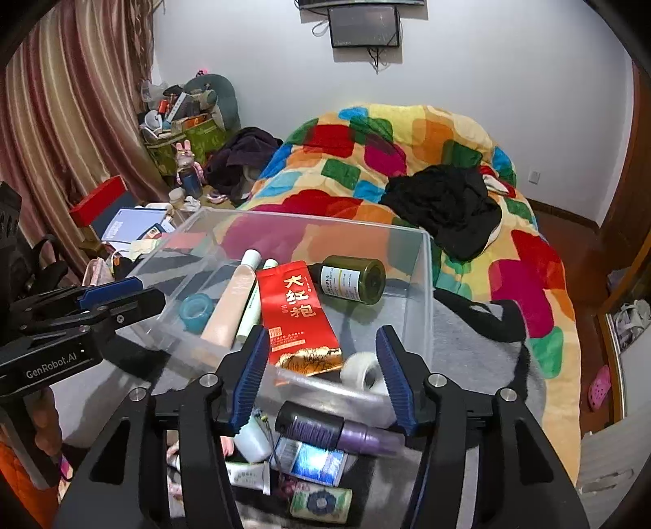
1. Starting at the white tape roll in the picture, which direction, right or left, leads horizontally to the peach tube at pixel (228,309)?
left
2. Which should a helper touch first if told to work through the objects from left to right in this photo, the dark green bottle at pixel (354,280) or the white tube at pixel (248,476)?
the white tube
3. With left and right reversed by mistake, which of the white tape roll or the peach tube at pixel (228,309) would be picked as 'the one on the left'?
the white tape roll
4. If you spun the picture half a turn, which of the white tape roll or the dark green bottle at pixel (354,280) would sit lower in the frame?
the dark green bottle
